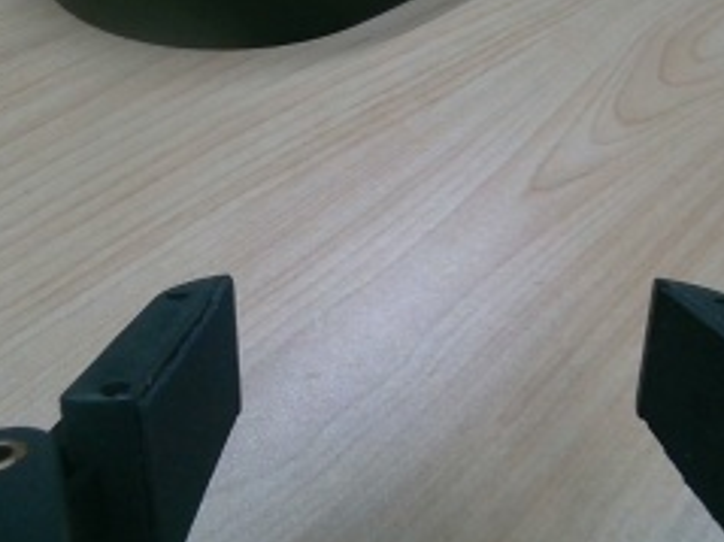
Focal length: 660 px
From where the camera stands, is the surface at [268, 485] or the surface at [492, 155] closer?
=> The surface at [268, 485].
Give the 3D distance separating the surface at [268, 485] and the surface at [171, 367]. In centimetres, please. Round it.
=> About 6 centimetres.
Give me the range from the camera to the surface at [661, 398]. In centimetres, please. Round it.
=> About 9 centimetres.
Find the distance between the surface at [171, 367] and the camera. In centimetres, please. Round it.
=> About 7 centimetres.
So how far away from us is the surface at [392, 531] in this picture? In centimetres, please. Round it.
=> About 12 centimetres.
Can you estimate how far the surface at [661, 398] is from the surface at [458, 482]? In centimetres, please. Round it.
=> About 5 centimetres.
